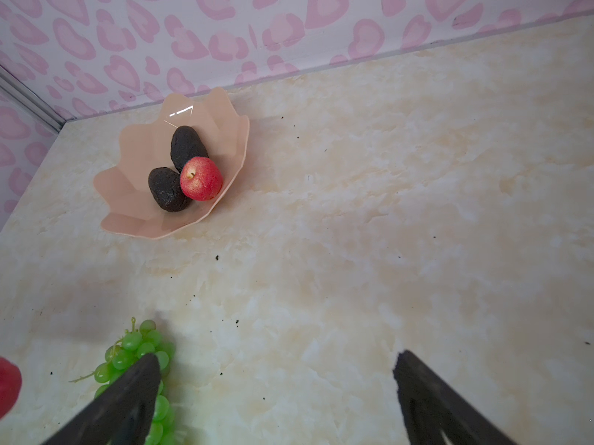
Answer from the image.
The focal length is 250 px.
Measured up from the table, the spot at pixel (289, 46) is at 3 cm.
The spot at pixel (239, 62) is 2 cm above the table.
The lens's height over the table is 29 cm.
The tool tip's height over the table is 19 cm.
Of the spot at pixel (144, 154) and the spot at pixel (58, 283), the spot at pixel (144, 154) is higher.
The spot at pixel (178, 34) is 9 cm above the table.
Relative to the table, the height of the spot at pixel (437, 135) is 0 cm.
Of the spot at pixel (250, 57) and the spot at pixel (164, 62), the spot at pixel (164, 62) is higher.
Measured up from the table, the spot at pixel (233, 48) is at 4 cm.
